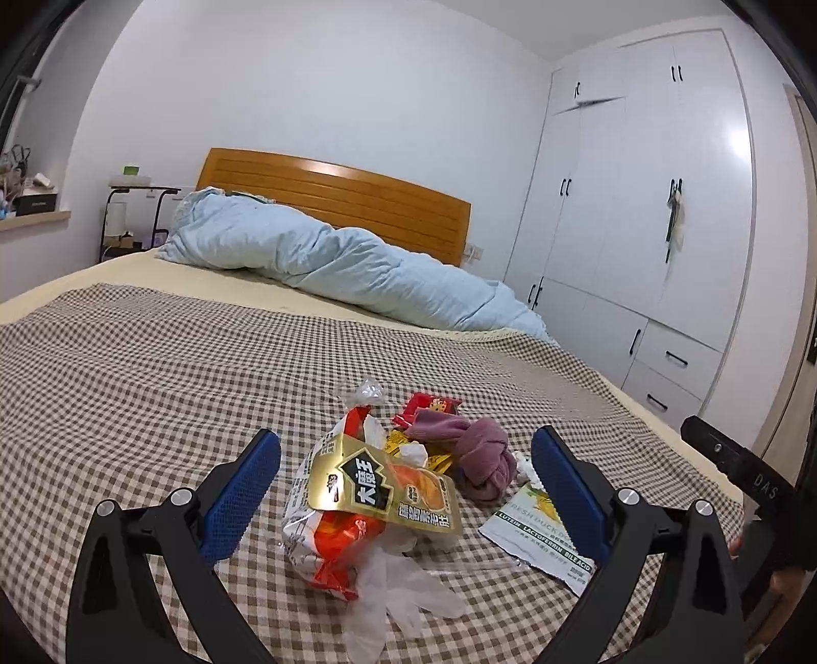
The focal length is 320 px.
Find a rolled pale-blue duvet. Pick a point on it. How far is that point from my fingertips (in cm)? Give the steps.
Where the fingertips would meet: at (403, 426), depth ~ 13.1 cm
Rolled pale-blue duvet: at (332, 271), depth ~ 88.6 cm
Ahead = object depth - fingertip depth = 88.6 - 13.1 = 75.5 cm
Right of the fingertips ~ -20.8 cm
Down from the fingertips ~ -24.6 cm
Straight-line distance = sqrt(ahead**2 + right**2 + down**2) = sqrt(75.5**2 + (-20.8)**2 + (-24.6)**2) = 82.1 cm
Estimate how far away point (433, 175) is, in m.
1.876
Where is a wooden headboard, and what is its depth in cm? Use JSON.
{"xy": [358, 199], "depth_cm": 175.7}
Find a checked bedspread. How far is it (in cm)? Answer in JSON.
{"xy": [153, 358], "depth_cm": 35.3}
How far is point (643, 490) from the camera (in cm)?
35.0
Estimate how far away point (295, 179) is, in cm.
161.1
